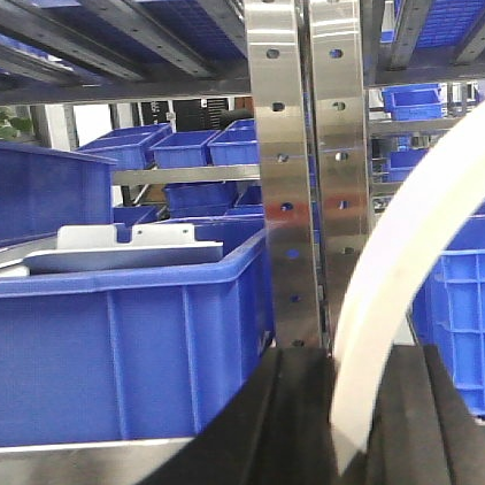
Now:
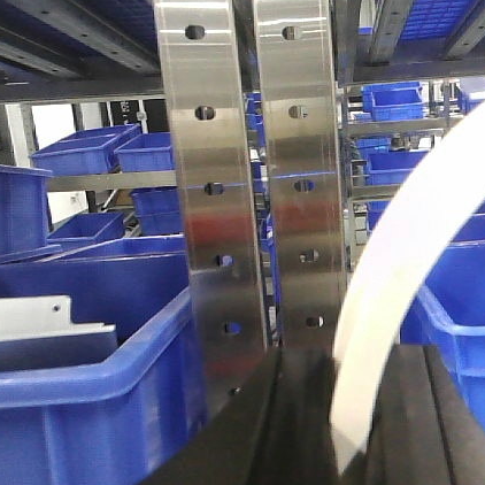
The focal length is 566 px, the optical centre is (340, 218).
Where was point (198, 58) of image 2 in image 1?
[273, 65]
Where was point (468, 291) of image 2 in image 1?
hidden
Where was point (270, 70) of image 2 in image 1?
[320, 77]
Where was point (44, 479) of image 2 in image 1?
[180, 337]
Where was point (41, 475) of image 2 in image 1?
[178, 334]
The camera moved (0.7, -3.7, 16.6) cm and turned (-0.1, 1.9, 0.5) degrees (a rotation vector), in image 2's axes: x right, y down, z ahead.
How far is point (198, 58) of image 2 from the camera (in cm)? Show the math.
Match in image 1: (273, 65)
Lens distortion: small
Corrected for the turn = (273, 65) rotated by (0.1, -1.9, -0.5) degrees = (253, 64)
Parallax in x = 253 - 198 = 55 px
Pixels from centre = 253 - 340 = -87 px
Depth = (focal length * move right - pixels from centre * move ahead) / parallax = (566 * 0.7 - (-87) * 16.6) / 55 = (396.2 - (-1444.2)) / 55 = 1840.4 / 55 = 33.5 cm
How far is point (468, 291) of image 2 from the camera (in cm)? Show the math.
Match in image 1: hidden, so can't triangulate
Depth ≈ 80.8 cm
